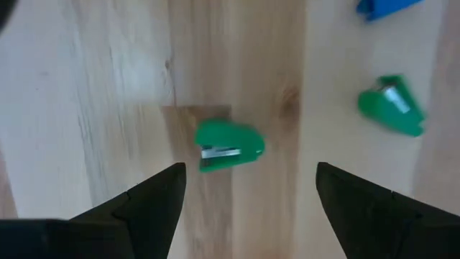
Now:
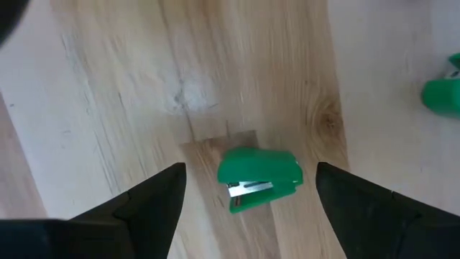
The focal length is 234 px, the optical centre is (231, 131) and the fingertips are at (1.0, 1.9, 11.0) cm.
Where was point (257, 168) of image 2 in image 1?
[229, 136]
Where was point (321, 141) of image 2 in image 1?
[282, 123]
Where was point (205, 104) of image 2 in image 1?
[191, 75]
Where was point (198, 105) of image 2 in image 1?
[184, 74]
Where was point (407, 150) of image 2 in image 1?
[342, 142]
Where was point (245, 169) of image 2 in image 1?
[220, 135]
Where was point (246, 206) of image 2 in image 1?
[212, 168]
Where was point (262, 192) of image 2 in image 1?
[229, 157]
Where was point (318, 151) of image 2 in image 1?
[277, 130]
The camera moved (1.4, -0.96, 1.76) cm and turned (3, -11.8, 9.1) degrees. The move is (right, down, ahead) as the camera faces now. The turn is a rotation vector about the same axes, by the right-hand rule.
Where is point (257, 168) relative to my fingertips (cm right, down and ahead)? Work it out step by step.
Same point in image 1: (229, 136)
Lens distortion: small
Corrected for the turn = (229, 136) rotated by (-3, 11.8, -9.1) degrees = (279, 145)
Disparity in y = 145 - 168 = -23 px
Pixels from centre = 145 - 131 = 14 px
Depth = (focal length * move down - pixels from centre * move ahead) / disparity = (234 * (-0.96) - 14 * 1.76) / (-23) = (-224.64 - 24.64) / (-23) = -249.28 / (-23) = 10.8 cm
Right of the camera = (x - centre x) * depth / focal length = (257 - 231) * 10.8 / 234 = 1.2 cm
Down from the camera = (y - centre y) * depth / focal length = (168 - 131) * 10.8 / 234 = 1.7 cm
From the fingertips = (right, down, depth) - fingertips = (1.2, 1.7, 10.8) - (1.0, 1.9, 11.0) = (0.2, -0.2, -0.2) cm
If I closed now, would that point be between the fingertips? yes
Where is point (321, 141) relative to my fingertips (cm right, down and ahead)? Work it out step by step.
Same point in image 1: (282, 123)
Lens distortion: small
Corrected for the turn = (282, 123) rotated by (-3, 11.8, -9.1) degrees = (334, 123)
Disparity in y = 123 - 141 = -18 px
Pixels from centre = 123 - 131 = -8 px
Depth = (focal length * move down - pixels from centre * move ahead) / disparity = (234 * (-0.96) - (-8) * 1.76) / (-18) = (-224.64 - (-14.08)) / (-18) = -210.56 / (-18) = 11.7 cm
Right of the camera = (x - centre x) * depth / focal length = (321 - 231) * 11.7 / 234 = 4.5 cm
Down from the camera = (y - centre y) * depth / focal length = (141 - 131) * 11.7 / 234 = 0.5 cm
From the fingertips = (right, down, depth) - fingertips = (4.5, 0.5, 11.7) - (1.0, 1.9, 11.0) = (3.5, -1.4, 0.7) cm
If I closed now, would that point be between the fingertips? maybe
